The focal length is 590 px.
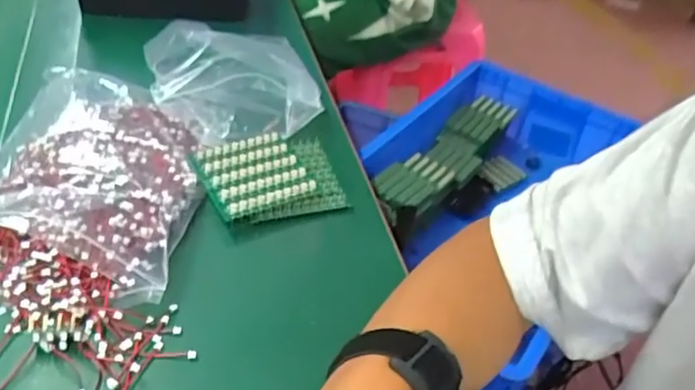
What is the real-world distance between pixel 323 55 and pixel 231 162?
812 millimetres

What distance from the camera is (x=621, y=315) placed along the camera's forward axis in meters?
0.33

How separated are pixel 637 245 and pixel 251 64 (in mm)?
365

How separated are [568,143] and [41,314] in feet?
3.41

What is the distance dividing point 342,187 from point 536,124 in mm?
869

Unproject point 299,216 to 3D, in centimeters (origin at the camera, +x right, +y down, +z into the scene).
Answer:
(-3.8, 1.7, 47.3)

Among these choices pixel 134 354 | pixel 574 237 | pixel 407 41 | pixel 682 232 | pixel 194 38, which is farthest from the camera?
pixel 407 41

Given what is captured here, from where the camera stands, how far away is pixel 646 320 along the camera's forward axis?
1.110 feet

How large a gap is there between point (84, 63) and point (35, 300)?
357 mm

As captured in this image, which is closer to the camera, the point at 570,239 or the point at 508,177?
the point at 570,239

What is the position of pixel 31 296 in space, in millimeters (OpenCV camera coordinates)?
(-202, 66, 387)

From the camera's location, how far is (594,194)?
1.080ft

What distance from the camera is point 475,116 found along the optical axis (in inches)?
46.64

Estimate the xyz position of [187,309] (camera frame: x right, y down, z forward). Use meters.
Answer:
(-0.106, 0.076, 0.396)

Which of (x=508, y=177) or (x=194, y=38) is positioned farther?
(x=508, y=177)

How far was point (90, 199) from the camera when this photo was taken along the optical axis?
0.41 metres

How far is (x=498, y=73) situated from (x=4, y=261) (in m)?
1.03

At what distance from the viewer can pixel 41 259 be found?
401 millimetres

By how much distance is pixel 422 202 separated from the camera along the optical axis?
95.4 cm

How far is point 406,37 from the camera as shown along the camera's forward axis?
135.2cm

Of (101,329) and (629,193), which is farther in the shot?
(101,329)

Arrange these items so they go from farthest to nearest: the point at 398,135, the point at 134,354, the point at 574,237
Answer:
the point at 398,135 > the point at 134,354 > the point at 574,237

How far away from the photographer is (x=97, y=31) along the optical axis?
0.69 meters
